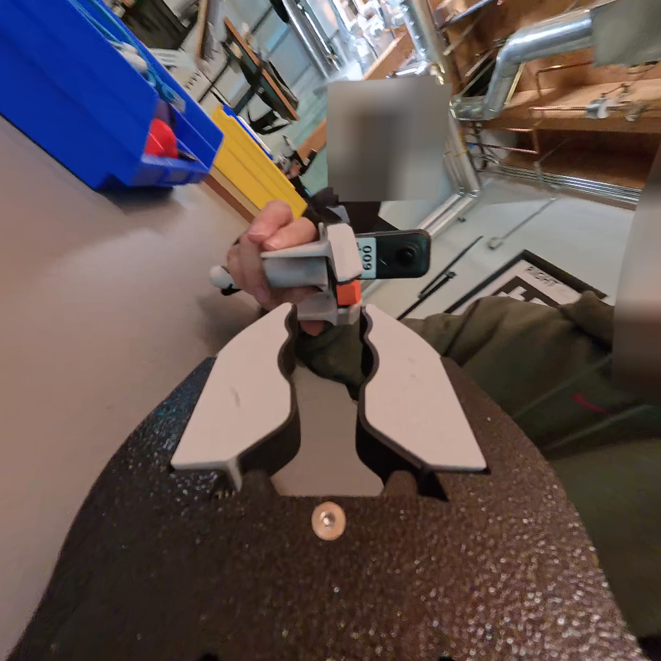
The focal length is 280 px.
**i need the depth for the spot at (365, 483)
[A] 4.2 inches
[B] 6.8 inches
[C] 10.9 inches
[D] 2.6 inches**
[C] 10.9 inches

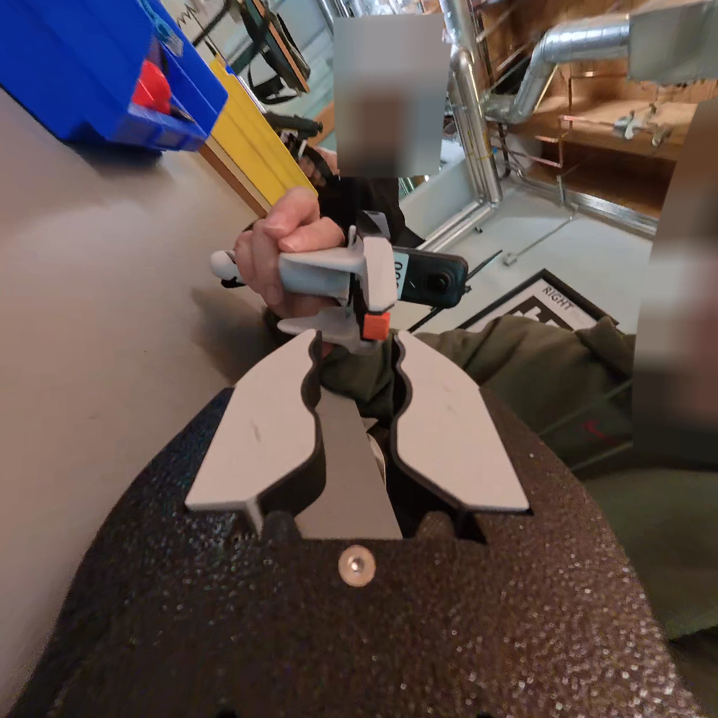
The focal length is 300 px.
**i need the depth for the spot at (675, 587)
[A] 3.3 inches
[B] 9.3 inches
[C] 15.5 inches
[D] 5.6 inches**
[B] 9.3 inches

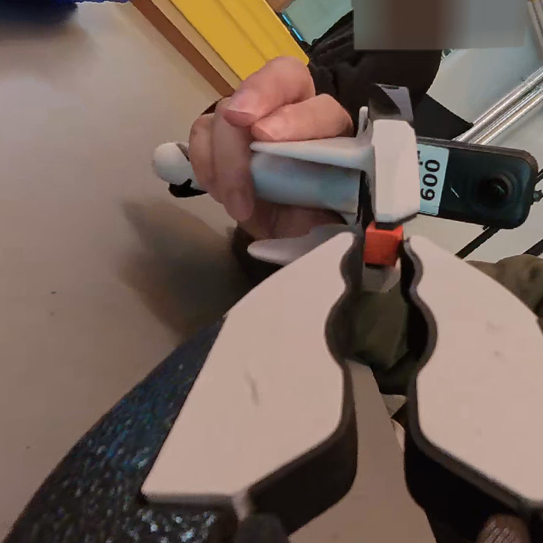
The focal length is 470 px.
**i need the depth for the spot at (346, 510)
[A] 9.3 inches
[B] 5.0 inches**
[A] 9.3 inches

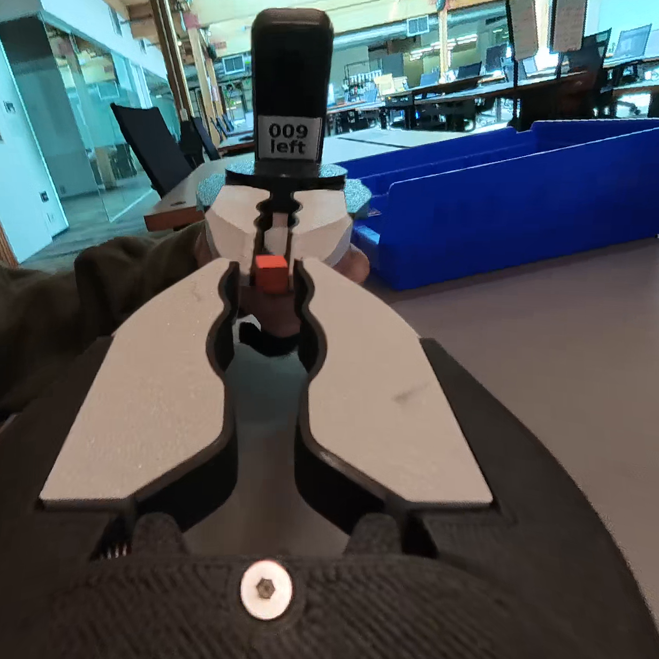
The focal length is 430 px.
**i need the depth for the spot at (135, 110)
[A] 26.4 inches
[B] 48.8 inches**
[B] 48.8 inches

